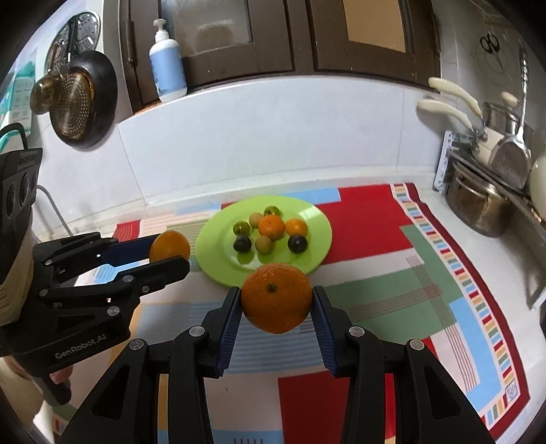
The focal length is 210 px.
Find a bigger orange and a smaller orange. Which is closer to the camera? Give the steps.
Bigger orange: at (277, 293), depth: about 10.4 cm
Smaller orange: at (272, 225), depth: about 32.1 cm
Comparison: 10.4 < 32.1
Closer: bigger orange
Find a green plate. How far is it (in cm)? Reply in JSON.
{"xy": [226, 265], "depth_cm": 29.9}
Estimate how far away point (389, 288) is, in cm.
24.9
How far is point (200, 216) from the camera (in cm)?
40.9
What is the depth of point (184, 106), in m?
0.30
